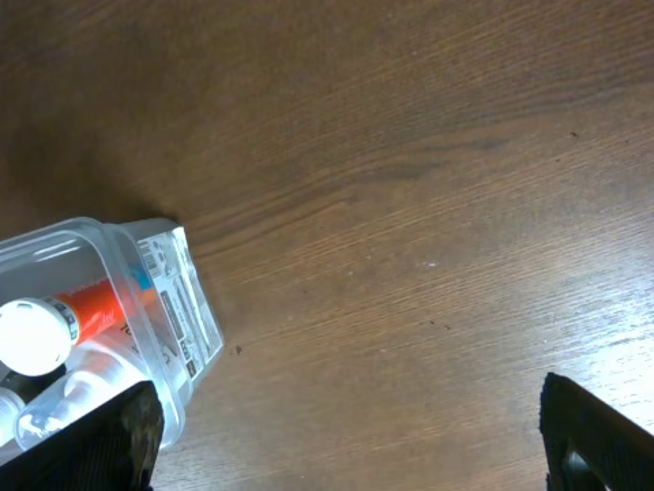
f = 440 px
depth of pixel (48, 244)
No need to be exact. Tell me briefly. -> Pixel (48, 244) is at a depth of 23 centimetres.
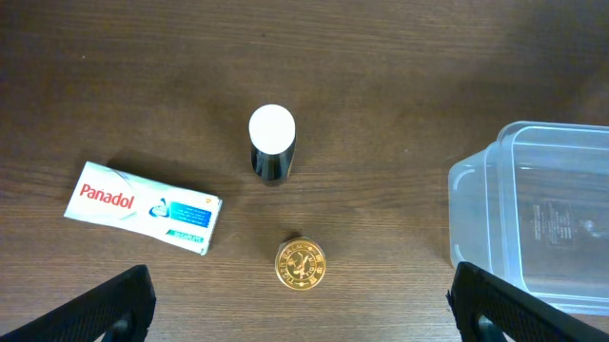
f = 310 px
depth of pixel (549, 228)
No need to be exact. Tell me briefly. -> Pixel (549, 228) is at a depth of 32 centimetres.
